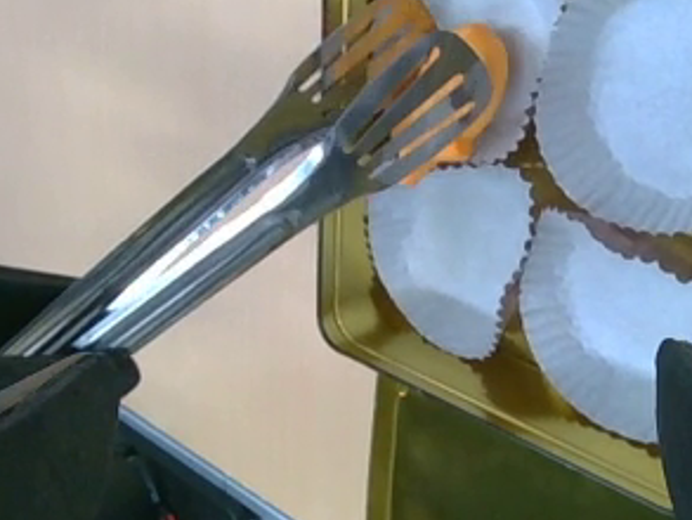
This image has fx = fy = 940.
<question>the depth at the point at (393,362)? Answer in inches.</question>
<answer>14.9 in</answer>
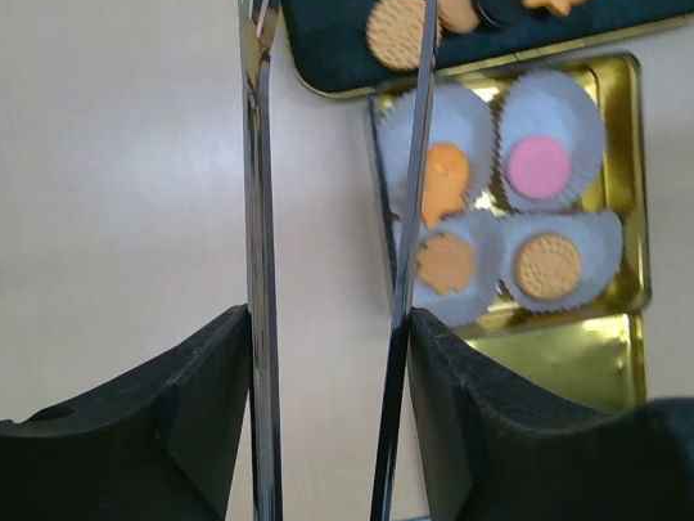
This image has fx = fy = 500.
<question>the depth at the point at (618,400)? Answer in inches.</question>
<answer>15.7 in</answer>
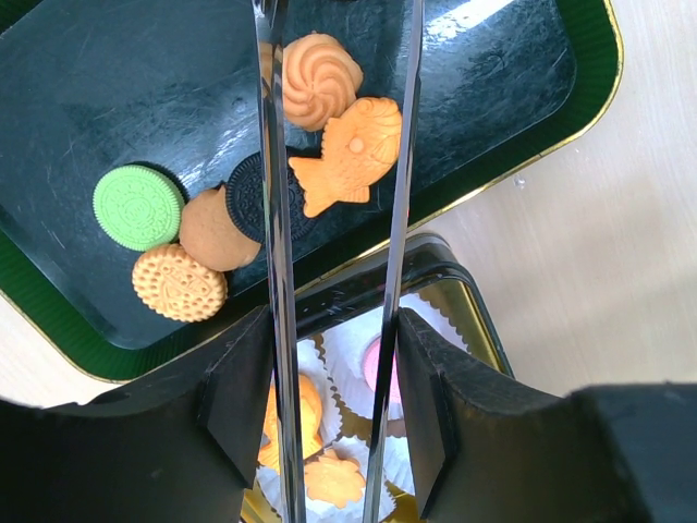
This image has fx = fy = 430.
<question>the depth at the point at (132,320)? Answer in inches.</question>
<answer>9.8 in</answer>
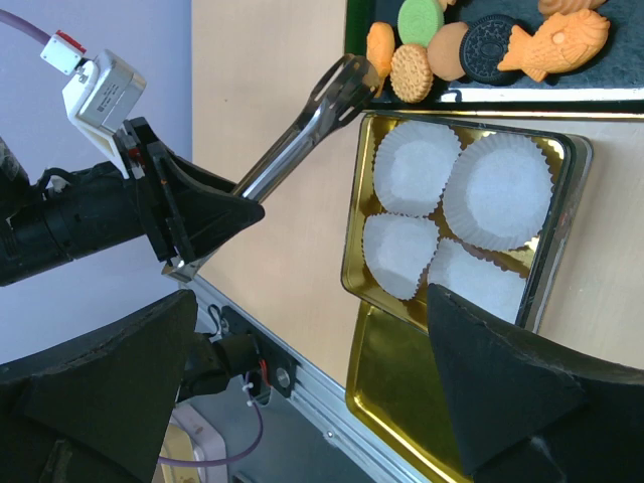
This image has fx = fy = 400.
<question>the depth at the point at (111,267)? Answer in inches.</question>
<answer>29.0 in</answer>
